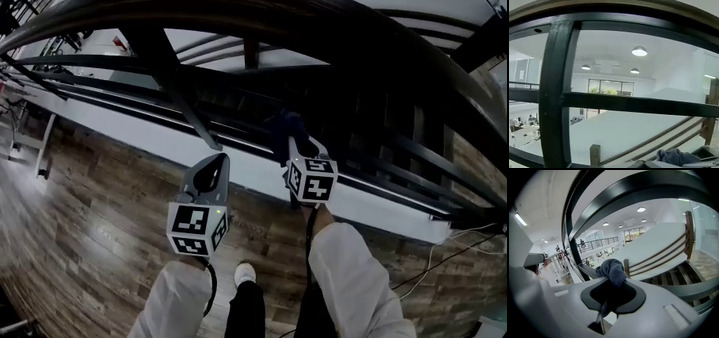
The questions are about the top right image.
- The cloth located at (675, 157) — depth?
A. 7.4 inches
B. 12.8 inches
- A.
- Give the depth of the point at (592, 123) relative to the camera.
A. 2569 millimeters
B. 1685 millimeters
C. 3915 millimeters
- B.
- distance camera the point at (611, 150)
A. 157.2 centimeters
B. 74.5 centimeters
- A.
